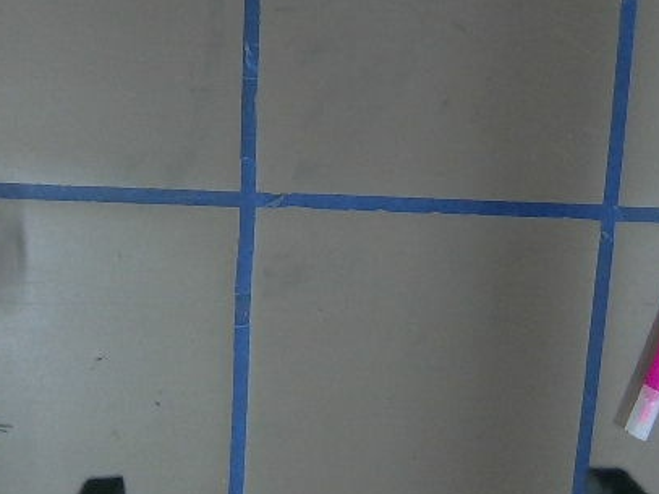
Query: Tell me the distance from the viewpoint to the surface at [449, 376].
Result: ~51.5 centimetres.
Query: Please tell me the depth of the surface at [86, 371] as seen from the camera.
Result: ~49.5 centimetres.
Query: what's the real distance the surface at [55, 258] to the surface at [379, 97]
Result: ~23.4 centimetres.
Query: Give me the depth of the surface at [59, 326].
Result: ~48.8 centimetres.
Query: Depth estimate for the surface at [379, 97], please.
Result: ~47.7 centimetres.
